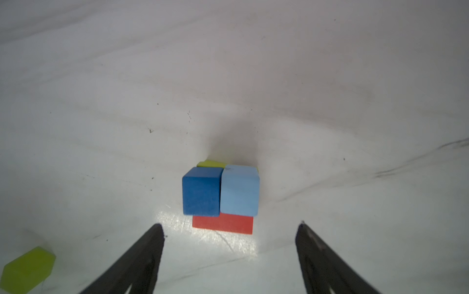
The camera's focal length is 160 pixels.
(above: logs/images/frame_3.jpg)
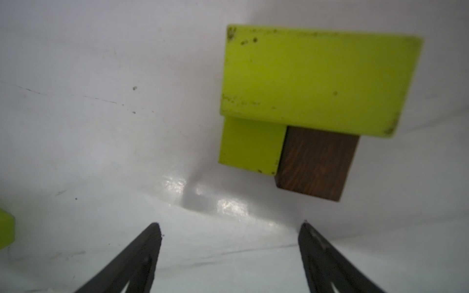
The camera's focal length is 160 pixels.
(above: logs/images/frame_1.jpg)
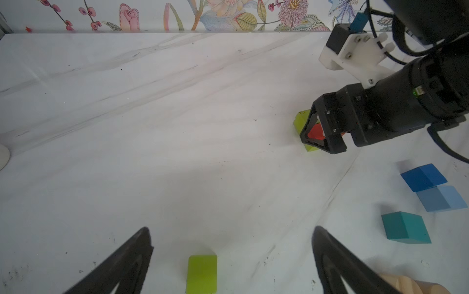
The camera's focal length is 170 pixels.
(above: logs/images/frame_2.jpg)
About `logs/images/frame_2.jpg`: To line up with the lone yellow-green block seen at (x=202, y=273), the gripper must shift left.
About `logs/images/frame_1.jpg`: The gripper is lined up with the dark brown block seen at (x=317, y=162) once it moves 2in right and 2in up.
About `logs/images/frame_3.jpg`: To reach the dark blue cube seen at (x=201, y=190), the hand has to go left.
